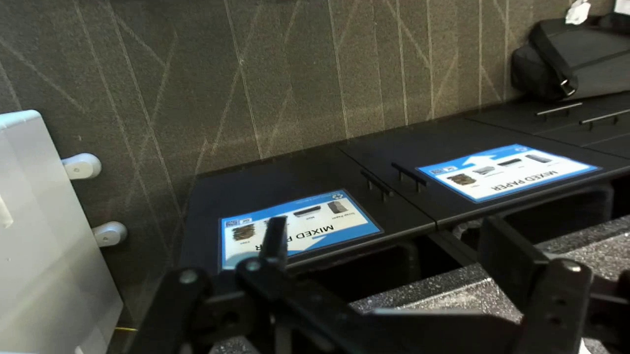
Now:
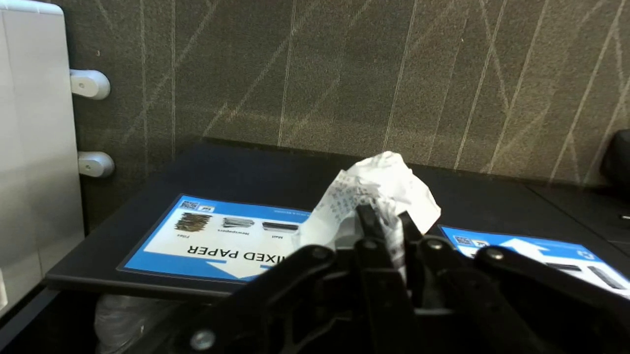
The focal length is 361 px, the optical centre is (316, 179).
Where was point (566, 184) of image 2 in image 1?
[492, 105]
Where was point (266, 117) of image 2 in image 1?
[243, 139]
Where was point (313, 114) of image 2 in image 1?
[281, 122]
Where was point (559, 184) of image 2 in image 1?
[487, 107]
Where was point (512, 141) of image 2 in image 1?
[441, 87]
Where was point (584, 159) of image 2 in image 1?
[498, 81]
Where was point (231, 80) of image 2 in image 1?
[203, 119]
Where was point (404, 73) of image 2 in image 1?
[341, 63]
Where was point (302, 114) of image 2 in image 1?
[272, 125]
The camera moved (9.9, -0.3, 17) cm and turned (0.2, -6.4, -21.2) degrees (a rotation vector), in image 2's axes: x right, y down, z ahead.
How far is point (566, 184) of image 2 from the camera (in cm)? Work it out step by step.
Match in image 1: (492, 105)
Lens distortion: small
Corrected for the turn = (492, 105) rotated by (-0.2, 6.4, 21.2) degrees = (560, 182)
Parallax in x = 560 - 566 = -6 px, too small to triangulate
Depth by eye: about 112.8 cm
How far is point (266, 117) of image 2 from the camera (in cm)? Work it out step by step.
Match in image 1: (243, 139)
Lens distortion: small
Corrected for the turn = (243, 139) rotated by (-0.2, 6.4, 21.2) degrees = (302, 125)
Parallax in x = 302 - 266 = 36 px
Pixels from centre = 302 - 316 = -14 px
Depth = (focal length * move right - pixels from centre * move ahead) / parallax = (361 * 9.9 - (-14) * 17) / 36 = (3573.9 - (-238)) / 36 = 3811.9 / 36 = 105.9 cm
